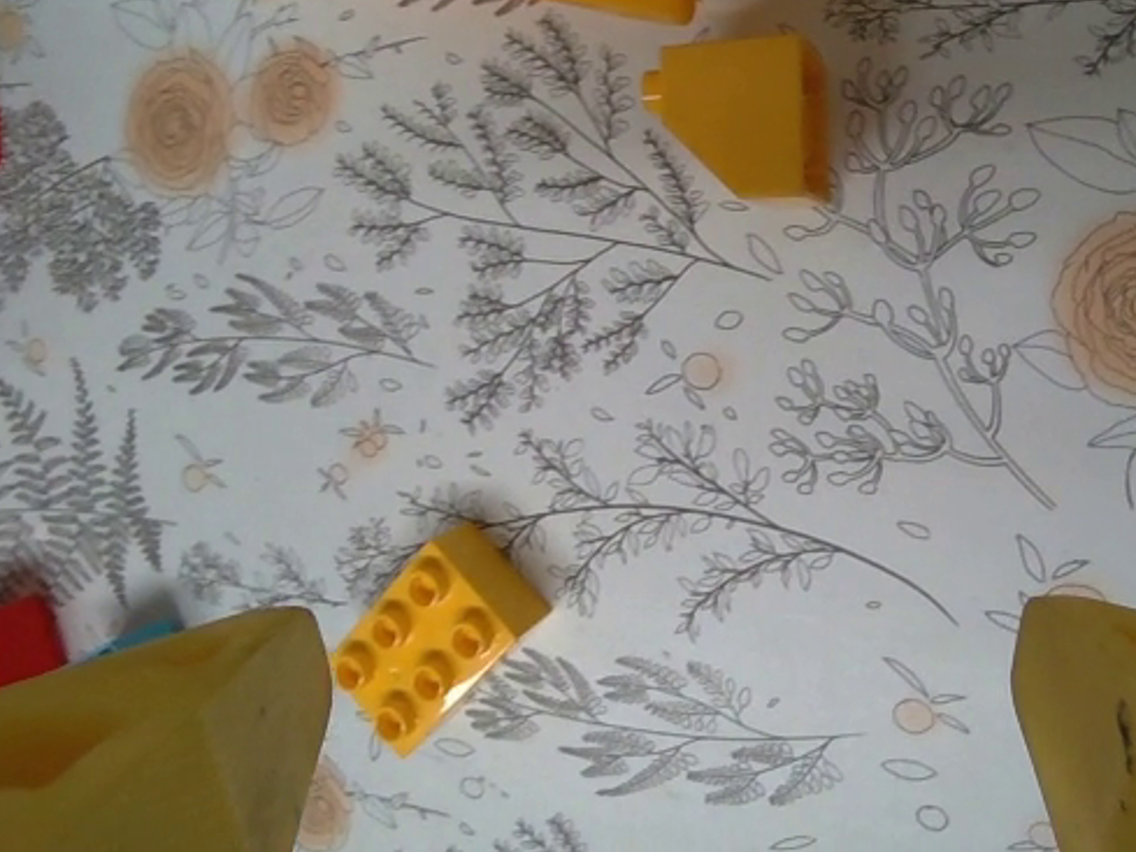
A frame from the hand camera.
Prompt: A tray lid slides in from the camera's right side. Which is hidden last: the small orange lego near <437, 630> or the sloped orange lego near <753, 114>?
1. the sloped orange lego
2. the small orange lego
Response: 2

Prompt: Moving your eyes downward from the top of the picture, which do you hit first: the sloped orange lego near <753, 114> or the small orange lego near <437, 630>?
1. the small orange lego
2. the sloped orange lego
Response: 2

Prompt: In Hebrew reading order, which of the sloped orange lego near <753, 114> or the small orange lego near <437, 630> would be read last?
1. the small orange lego
2. the sloped orange lego
Response: 1

Prompt: If you rotated this photo by 180 degrees, would the small orange lego near <437, 630> be the higher of the two, compared with the sloped orange lego near <753, 114>?
1. yes
2. no
Response: 1

